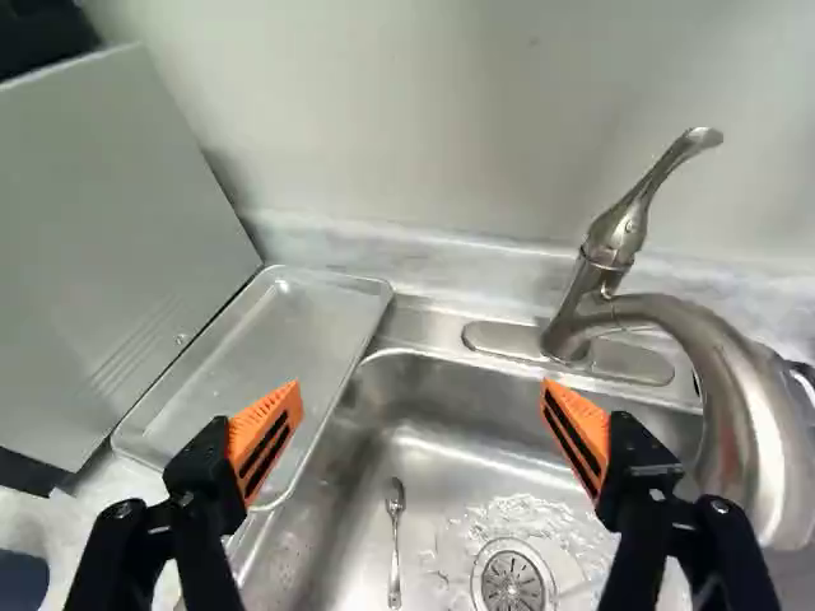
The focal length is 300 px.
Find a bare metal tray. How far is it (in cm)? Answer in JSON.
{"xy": [298, 323], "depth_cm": 42.5}
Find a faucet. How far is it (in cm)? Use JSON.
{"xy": [754, 457], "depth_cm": 13.1}
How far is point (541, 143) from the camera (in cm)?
30.7
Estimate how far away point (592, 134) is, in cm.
28.8
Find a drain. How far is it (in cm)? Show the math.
Pixel: (511, 579)
Opposite edges: (473, 574), (550, 574)
Span in pixels = 550 - 473 = 77 px
True span ≈ 10.4 cm
Depth = focal length × true span / span in pixels = 300 × 10.4 / 77 = 40.5 cm
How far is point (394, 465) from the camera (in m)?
0.474
